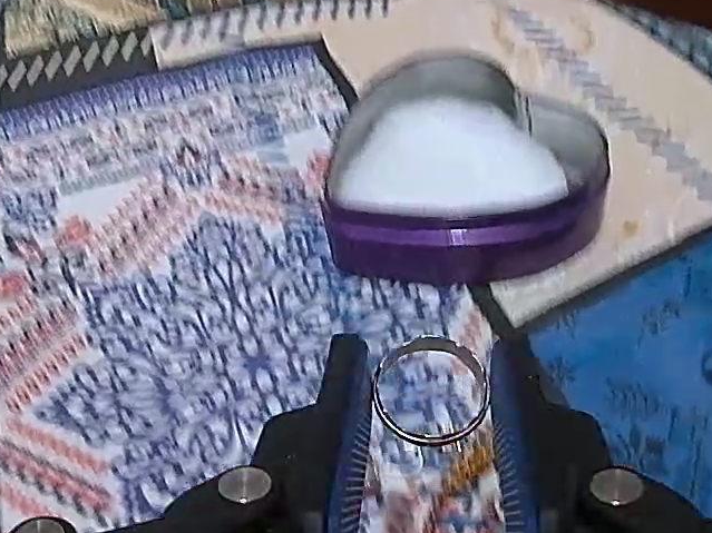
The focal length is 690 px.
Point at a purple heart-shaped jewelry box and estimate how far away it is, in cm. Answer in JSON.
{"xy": [373, 243], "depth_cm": 22.5}
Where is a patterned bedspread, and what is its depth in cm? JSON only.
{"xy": [1, 173], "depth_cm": 25.7}
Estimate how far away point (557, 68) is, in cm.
32.6
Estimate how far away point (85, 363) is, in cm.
20.1
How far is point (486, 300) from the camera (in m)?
0.23
